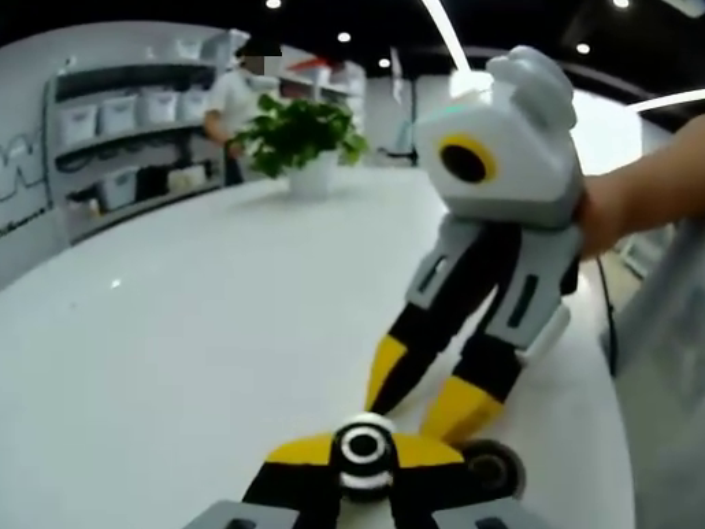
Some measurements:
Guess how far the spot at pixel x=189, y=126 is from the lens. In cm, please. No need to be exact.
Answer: 185 centimetres
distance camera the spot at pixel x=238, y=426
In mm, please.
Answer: 138 millimetres
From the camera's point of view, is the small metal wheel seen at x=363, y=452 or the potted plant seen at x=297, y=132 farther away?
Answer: The potted plant
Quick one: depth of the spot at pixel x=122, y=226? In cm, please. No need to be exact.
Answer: 73 centimetres
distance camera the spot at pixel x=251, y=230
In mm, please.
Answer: 506 millimetres
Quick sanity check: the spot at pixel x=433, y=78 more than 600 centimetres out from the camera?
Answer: No
